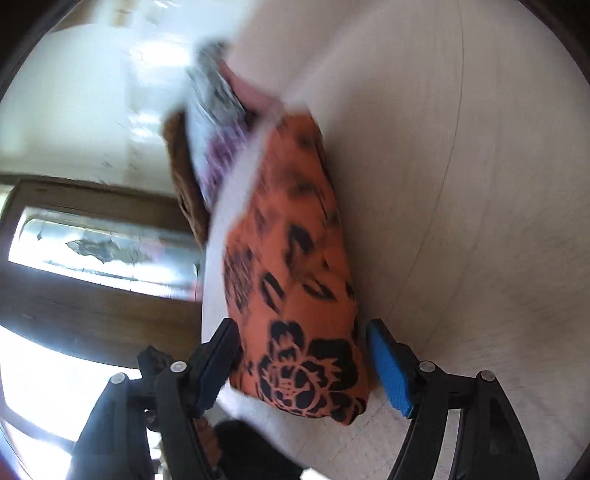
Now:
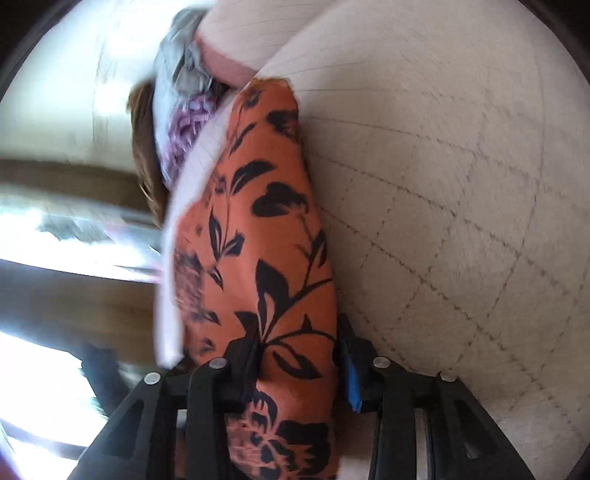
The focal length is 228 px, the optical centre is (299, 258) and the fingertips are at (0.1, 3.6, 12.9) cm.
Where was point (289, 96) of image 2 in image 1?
[310, 120]
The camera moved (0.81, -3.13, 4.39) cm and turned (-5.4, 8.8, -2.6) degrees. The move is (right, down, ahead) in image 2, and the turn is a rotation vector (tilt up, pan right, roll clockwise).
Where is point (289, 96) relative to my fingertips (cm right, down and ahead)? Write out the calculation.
Same point in image 1: (310, 120)
Lens distortion: too large to triangulate
Estimated depth ≈ 14.4 cm
Right of the camera ≈ -0.8 cm
Down from the camera ≈ -12.6 cm
From the fingertips = (right, down, depth) − fingertips = (-0.8, -12.6, 14.4) − (0.1, 3.6, 12.9) = (-0.9, -16.2, 1.5) cm
Between the fingers? no
